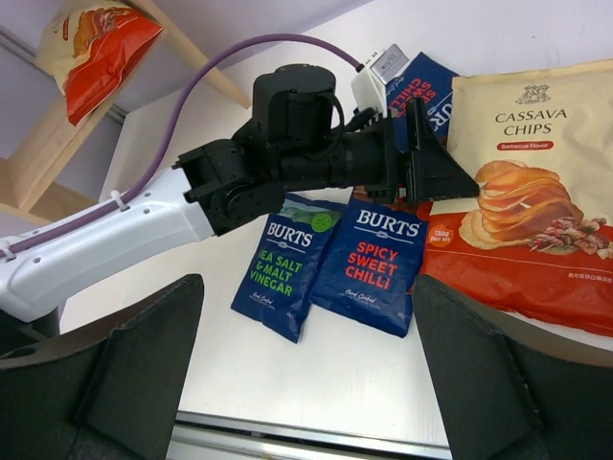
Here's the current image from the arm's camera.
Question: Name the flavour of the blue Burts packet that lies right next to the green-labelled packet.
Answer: Spicy Sweet Chilli

Question: For pixel <111, 168> and pixel <117, 52>, which is farther from the camera?
Answer: Pixel <111, 168>

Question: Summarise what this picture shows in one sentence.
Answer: A robot arm with a black gripper is positioned over packets of crisps on a white surface, with a wooden shelf nearby.

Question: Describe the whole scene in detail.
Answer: A white robot arm with a black gripper and a purple cable reaches over a white surface where several snack packets lie. Blue Burts packets sit beside a large cream-and-red bag of barbecue-flavour cassava chips. A wooden shelf at the upper left holds another cream-and-red bag, and dark gripper fingers show at the bottom edge.

Question: depth from camera for pixel <512, 391>
Give it in centimetres. A rough figure will do.
Answer: About 8 centimeters

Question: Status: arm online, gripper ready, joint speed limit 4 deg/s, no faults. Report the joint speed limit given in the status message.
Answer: 4 deg/s

